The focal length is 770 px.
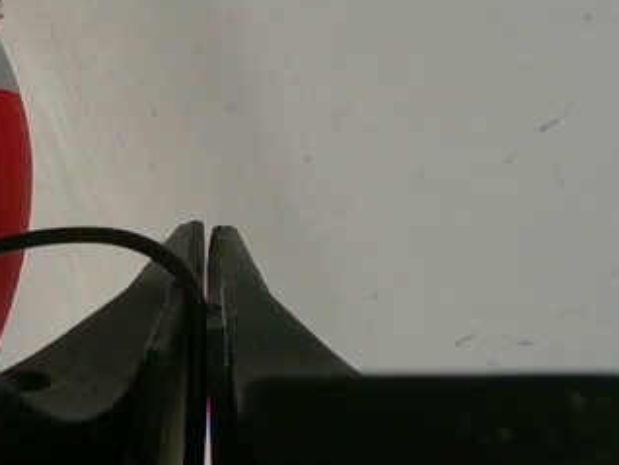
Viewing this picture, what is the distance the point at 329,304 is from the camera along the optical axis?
1.287 feet

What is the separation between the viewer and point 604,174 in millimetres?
474

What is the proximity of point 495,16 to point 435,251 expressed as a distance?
0.134 m

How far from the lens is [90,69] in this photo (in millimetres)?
320

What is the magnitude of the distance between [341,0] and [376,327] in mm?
169

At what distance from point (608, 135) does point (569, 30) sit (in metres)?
0.070

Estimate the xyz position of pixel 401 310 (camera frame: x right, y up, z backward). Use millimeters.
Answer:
(48, -40, -414)

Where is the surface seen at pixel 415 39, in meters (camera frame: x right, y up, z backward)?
(0.055, 0.101, -0.399)

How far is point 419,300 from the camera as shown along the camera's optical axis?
1.373 feet

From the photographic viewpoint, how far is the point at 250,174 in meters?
0.363

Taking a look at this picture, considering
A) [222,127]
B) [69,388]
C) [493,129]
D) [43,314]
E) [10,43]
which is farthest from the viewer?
[493,129]

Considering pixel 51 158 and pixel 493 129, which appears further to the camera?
pixel 493 129

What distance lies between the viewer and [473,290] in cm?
43.5

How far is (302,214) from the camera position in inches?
14.92

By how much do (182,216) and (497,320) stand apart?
0.198m

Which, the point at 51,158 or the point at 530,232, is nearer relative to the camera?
the point at 51,158

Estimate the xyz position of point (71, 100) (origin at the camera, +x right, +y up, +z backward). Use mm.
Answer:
(-103, 57, -318)

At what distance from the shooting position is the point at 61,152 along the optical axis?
31.9 centimetres

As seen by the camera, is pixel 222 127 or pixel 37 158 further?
pixel 222 127

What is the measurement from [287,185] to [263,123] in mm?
33

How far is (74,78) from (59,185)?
0.154 ft

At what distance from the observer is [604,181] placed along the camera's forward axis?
0.475 meters

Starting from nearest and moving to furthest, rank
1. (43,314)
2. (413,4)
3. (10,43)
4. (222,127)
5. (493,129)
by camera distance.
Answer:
(10,43) < (43,314) < (222,127) < (413,4) < (493,129)
